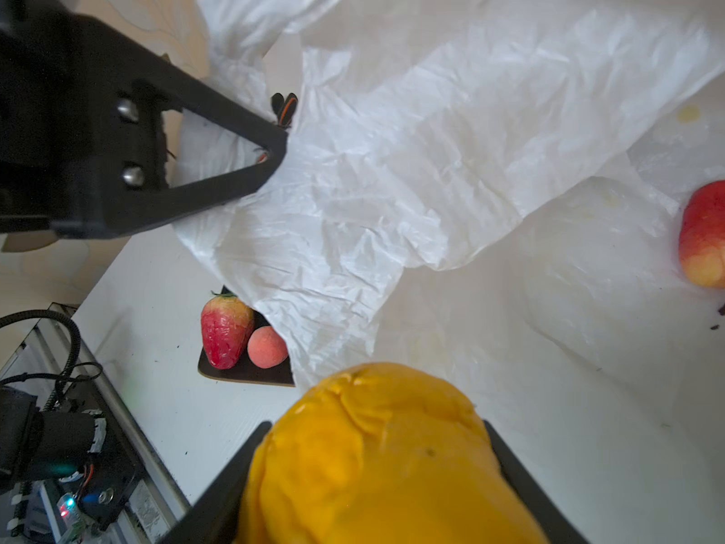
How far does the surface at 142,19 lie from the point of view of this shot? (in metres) It's 0.534 m away.
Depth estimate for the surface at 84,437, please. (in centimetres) Looks like 36.3 cm.
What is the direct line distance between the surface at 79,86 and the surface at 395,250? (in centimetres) That's roughly 12.1 cm.
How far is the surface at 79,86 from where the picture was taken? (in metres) Around 0.099 m.
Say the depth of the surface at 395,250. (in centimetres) Looks like 13.5 cm.
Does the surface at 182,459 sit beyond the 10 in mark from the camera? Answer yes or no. Yes
